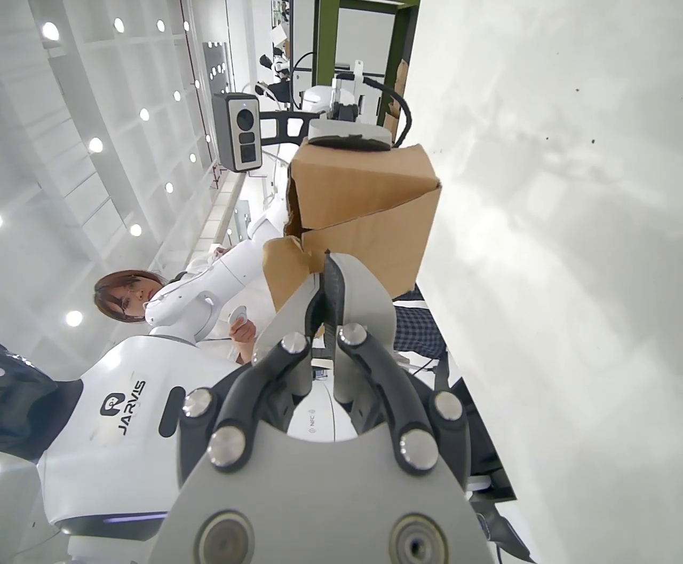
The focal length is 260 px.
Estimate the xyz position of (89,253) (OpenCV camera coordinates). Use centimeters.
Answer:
(-368.8, -20.2, 356.4)

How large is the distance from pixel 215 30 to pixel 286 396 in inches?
288.29

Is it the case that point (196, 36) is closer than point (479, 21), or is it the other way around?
point (479, 21)

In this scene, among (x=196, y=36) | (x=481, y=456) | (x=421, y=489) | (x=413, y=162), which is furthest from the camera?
(x=196, y=36)

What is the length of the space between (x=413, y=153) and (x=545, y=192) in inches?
6.77

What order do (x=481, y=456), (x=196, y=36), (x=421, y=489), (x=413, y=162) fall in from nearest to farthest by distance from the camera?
(x=421, y=489) < (x=413, y=162) < (x=481, y=456) < (x=196, y=36)

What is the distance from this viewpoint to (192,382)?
0.392 m

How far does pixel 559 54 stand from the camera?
21.0 cm

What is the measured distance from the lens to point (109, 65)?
336.7 centimetres

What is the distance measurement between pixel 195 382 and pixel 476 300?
449mm

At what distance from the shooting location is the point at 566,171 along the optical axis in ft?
0.716

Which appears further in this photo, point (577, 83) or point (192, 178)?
point (192, 178)

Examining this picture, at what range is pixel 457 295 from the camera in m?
0.403

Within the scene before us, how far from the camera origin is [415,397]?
68 millimetres

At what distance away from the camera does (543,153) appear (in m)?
0.240

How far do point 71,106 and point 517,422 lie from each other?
5250mm

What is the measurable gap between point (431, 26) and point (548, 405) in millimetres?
582

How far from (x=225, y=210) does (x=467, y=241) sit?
658.9 centimetres

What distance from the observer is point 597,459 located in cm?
19.0

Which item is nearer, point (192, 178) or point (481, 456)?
point (481, 456)

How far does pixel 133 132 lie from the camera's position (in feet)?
13.074

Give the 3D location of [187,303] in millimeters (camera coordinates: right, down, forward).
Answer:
(-314, 74, 521)

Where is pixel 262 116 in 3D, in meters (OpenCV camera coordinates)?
(-0.078, -0.155, 0.259)
